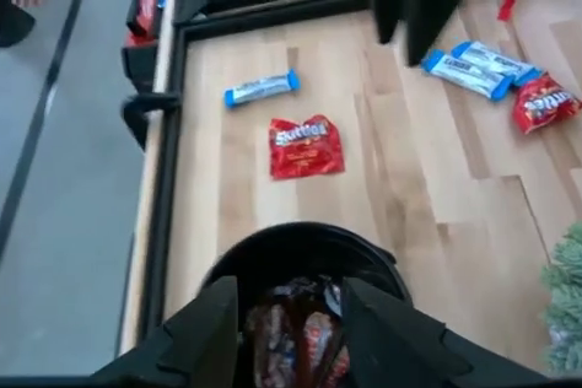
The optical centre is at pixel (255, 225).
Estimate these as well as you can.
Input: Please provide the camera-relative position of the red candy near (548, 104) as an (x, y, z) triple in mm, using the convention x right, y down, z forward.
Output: 288, -118, 387
